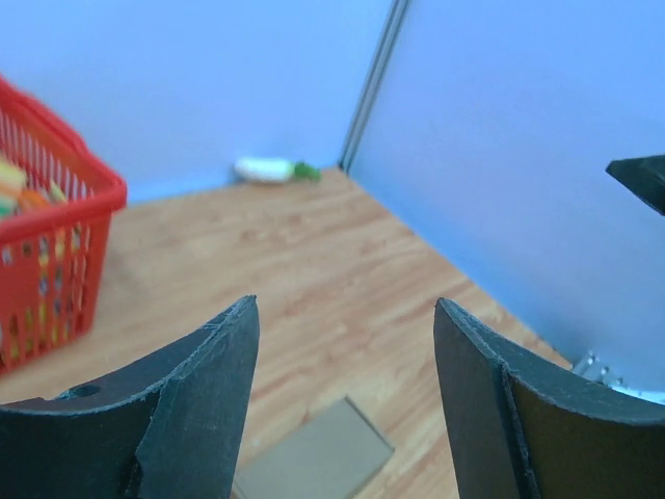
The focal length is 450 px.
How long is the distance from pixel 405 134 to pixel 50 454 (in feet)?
3.47

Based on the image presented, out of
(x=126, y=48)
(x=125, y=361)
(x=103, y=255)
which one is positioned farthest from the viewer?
(x=126, y=48)

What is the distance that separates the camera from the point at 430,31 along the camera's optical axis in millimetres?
935

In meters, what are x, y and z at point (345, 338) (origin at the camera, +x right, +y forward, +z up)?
(0.021, 0.720, -0.142)

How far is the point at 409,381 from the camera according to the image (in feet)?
2.27

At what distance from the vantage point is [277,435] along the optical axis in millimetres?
566

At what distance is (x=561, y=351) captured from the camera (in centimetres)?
89.6

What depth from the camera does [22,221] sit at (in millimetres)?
395

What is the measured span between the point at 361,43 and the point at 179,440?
1025 mm

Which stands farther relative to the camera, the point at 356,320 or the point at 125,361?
the point at 356,320

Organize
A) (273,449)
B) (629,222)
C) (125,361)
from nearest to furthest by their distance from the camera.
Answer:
(273,449) → (125,361) → (629,222)

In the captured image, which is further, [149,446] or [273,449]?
[273,449]

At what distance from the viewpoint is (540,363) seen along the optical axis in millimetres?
93

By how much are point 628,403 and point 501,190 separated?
0.90 m

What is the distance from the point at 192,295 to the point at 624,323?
76.0 cm

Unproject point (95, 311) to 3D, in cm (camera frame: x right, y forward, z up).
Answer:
(-32.7, 62.8, -8.5)

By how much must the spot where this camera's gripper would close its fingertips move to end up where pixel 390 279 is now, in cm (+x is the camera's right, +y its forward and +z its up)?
(10.8, 71.9, -3.9)

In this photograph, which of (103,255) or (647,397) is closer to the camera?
(103,255)

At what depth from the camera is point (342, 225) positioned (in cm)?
96.0

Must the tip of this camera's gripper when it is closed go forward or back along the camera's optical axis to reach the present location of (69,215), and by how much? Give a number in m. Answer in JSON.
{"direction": "forward", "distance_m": 0.278}

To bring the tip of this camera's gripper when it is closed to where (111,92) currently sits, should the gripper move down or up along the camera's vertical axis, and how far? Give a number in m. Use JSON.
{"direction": "up", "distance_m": 0.262}

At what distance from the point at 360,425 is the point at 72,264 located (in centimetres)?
40.5

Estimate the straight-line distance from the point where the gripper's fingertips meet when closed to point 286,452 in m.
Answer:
0.47

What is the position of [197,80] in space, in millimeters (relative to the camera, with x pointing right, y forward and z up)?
(-232, 784, 291)

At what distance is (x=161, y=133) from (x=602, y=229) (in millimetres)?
804

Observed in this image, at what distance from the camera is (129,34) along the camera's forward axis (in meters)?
0.67

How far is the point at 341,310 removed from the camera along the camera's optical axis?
2.515 ft
